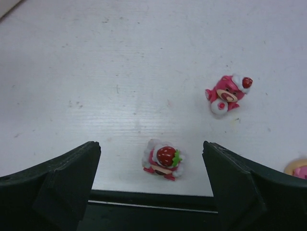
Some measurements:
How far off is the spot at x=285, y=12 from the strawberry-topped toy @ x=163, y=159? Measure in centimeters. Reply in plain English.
The real-world distance between the strawberry-topped toy @ x=163, y=159 and the spot at x=285, y=12 is approximately 32.0 cm.
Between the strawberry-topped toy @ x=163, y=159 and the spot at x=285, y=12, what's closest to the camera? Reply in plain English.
Between the strawberry-topped toy @ x=163, y=159 and the spot at x=285, y=12, the lens is nearest to the strawberry-topped toy @ x=163, y=159.
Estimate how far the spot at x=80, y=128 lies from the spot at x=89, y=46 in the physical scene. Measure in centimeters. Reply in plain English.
The distance from the spot at x=89, y=46 to the spot at x=80, y=128 is 13.3 cm.
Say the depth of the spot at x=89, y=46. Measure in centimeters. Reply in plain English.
The distance from the camera to the spot at x=89, y=46 is 30.3 cm.
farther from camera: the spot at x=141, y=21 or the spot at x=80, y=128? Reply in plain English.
Comparing the spot at x=80, y=128 and the spot at x=141, y=21, the more distant object is the spot at x=141, y=21.
